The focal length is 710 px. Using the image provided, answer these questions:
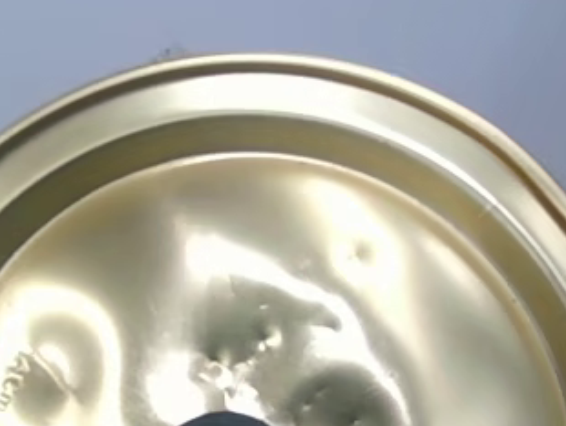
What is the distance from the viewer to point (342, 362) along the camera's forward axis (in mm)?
139

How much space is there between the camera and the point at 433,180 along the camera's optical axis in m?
0.142

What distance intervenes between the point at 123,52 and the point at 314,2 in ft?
0.305

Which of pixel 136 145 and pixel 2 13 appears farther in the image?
pixel 2 13

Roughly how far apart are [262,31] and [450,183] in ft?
0.666

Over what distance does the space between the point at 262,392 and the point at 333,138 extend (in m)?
0.053

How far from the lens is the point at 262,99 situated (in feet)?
0.479

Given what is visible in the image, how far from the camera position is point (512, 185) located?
0.137 meters

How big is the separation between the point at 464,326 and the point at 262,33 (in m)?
0.217

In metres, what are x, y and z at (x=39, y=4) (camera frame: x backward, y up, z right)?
(-0.274, 0.078, -0.092)

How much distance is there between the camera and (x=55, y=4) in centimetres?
27.7

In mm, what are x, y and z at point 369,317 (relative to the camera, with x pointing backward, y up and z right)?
(-141, -21, 17)

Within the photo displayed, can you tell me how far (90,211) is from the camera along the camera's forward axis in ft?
0.501

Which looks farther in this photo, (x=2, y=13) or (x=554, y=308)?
(x=2, y=13)

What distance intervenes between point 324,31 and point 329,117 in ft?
0.681

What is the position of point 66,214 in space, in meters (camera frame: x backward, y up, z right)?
(-0.153, -0.001, -0.046)

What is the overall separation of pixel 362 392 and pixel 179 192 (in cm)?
5.6

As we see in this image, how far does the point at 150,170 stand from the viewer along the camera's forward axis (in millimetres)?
154

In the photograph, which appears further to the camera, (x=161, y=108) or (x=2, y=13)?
(x=2, y=13)

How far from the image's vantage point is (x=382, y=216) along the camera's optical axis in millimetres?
146

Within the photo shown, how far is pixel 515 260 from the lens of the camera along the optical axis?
0.453 feet
